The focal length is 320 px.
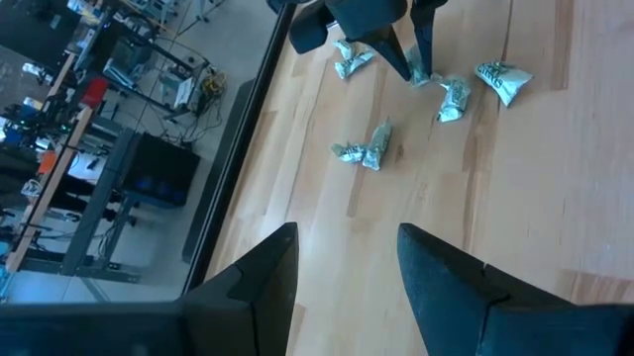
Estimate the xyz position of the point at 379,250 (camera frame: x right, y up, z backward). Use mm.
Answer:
(53, -62, -283)

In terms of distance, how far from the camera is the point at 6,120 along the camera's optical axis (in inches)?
109.59

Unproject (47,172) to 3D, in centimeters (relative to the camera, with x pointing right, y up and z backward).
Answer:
(-194.8, 6.0, -226.4)

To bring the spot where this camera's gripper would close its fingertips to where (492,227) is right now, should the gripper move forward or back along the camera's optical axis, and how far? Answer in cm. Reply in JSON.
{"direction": "forward", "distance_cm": 11.8}

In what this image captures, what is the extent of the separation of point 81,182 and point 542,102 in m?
2.938

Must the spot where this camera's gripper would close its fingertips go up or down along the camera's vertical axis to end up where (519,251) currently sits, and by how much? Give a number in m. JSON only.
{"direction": "down", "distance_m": 0.028}

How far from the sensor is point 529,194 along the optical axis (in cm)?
22.0

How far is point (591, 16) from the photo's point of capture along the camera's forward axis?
23.3 cm

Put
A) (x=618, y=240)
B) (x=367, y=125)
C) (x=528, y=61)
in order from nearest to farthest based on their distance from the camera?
(x=618, y=240) → (x=528, y=61) → (x=367, y=125)

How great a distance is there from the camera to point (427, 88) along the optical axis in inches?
12.26

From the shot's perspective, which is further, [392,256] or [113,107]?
[113,107]

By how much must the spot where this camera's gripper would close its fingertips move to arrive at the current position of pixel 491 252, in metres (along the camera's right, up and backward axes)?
(0.110, -0.031, -0.113)

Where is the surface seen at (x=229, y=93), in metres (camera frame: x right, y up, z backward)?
(-0.793, 0.768, -2.803)

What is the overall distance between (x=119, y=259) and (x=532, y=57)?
12.313 ft

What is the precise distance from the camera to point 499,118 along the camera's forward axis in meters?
0.253

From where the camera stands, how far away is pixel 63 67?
2688mm

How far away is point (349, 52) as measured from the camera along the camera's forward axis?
401mm

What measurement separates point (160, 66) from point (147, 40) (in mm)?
411

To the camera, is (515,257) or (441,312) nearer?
(441,312)

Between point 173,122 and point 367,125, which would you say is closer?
point 367,125

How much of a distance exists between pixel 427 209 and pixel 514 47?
15.3 centimetres

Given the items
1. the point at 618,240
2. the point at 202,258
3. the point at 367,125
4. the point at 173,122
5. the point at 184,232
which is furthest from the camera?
the point at 173,122

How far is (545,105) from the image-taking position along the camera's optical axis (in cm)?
23.3

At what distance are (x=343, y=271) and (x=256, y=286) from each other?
248 millimetres

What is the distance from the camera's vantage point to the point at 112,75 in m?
3.238

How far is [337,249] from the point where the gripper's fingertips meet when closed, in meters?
0.212

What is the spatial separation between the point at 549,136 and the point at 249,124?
403mm
